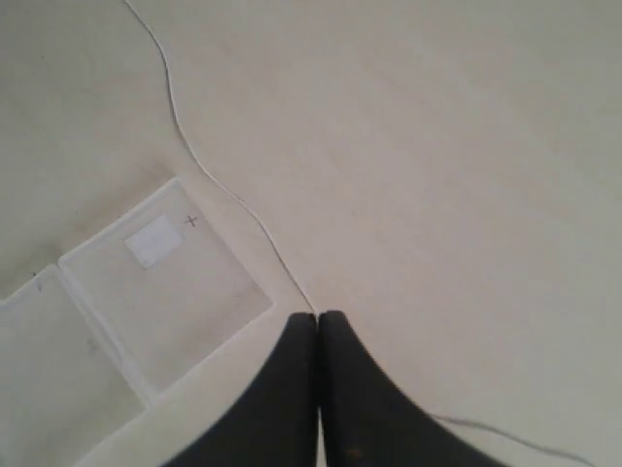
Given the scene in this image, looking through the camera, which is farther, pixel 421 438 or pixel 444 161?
pixel 444 161

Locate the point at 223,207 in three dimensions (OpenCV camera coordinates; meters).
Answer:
(-0.060, -0.005, 0.332)

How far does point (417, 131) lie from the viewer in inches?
13.83

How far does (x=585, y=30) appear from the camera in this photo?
37.8cm

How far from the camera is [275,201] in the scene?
334 millimetres

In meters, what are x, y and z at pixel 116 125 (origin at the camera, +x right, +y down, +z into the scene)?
(-0.139, -0.065, 0.346)

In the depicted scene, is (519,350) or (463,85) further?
(463,85)

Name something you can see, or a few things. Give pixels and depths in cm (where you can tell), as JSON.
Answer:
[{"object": "cable", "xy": [170, 96]}, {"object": "case", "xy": [194, 292], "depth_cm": 31.6}]

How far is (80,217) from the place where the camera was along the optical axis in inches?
12.90

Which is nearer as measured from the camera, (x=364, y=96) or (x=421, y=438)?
(x=421, y=438)

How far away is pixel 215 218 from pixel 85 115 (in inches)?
4.84

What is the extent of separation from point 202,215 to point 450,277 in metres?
0.173

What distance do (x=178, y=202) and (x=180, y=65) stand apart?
107 millimetres

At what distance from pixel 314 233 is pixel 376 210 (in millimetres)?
47

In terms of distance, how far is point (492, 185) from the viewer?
0.341 m

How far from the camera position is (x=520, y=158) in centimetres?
34.7

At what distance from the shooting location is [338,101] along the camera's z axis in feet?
1.169

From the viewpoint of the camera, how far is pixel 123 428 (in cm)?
29.4
